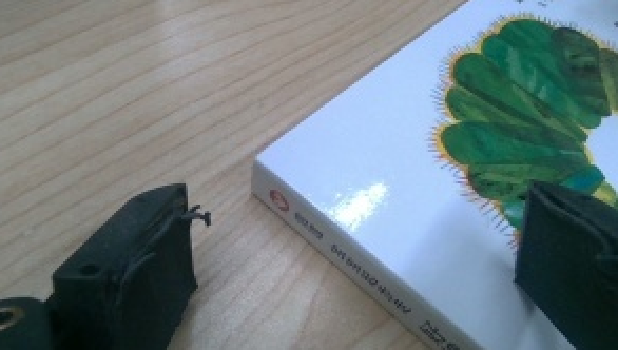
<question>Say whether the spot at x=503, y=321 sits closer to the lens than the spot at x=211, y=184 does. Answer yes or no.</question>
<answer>yes</answer>
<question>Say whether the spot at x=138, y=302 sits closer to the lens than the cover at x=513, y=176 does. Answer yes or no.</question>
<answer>yes</answer>
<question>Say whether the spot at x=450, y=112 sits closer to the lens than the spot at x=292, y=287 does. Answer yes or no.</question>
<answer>no</answer>
